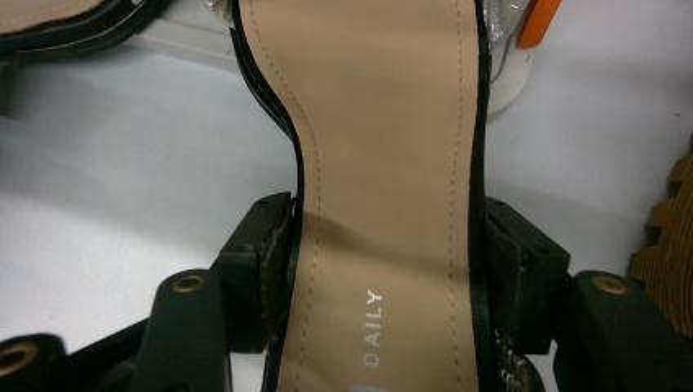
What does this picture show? A black gripper holds a piece of footwear with a tan insole and black edges above a pale surface, with part of a similar item at the upper left.
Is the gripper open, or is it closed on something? It is closed on the object between its jaws.
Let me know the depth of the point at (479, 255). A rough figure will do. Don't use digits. eighty millimetres
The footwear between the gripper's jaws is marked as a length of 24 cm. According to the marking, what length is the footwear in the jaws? 24 cm
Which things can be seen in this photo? There are two pieces of footwear with tan insoles, a black gripper, a pale surface, an orange object and a brown piece with a jagged edge.
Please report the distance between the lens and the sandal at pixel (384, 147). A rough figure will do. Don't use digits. eighty-seven millimetres
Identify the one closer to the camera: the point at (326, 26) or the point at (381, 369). the point at (381, 369)
